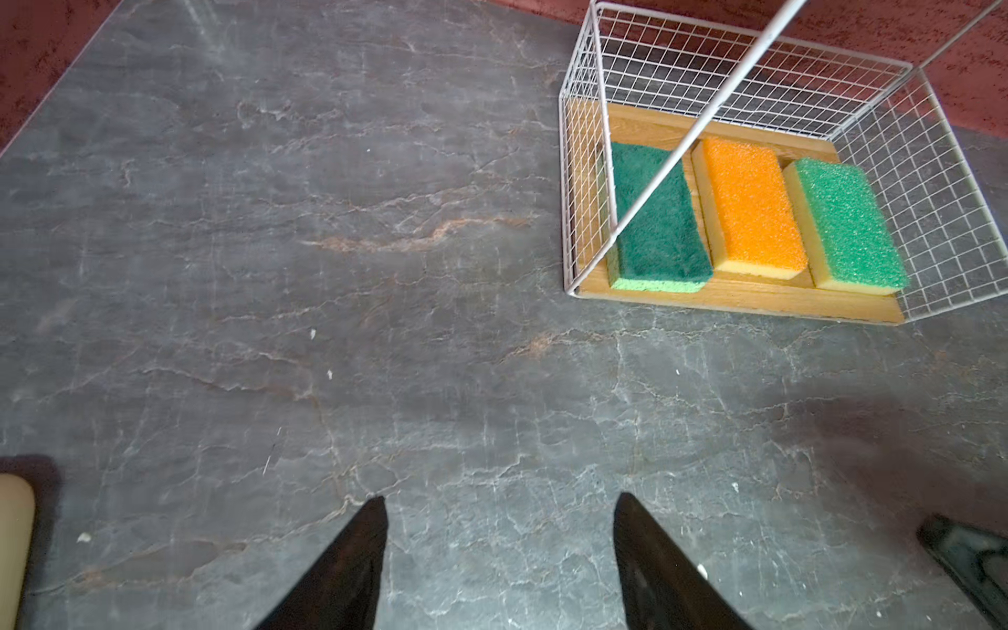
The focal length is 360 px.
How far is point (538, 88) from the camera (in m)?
0.348
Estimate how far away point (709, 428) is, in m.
0.258
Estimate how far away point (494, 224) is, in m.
0.288
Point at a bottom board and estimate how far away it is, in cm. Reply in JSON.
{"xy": [733, 292], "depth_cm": 28.4}
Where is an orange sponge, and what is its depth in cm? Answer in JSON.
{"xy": [754, 234], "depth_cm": 28.3}
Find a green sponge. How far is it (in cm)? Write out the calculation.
Location: (845, 234)
Edge pixels: (815, 159), (865, 292)
Size in pixels = √((865 − 815)² + (292 − 159)²) = 142 px
Real size ≈ 12.1 cm
Distance = focal length × real size / size in pixels = 360 × 12.1 / 142 = 30.7 cm
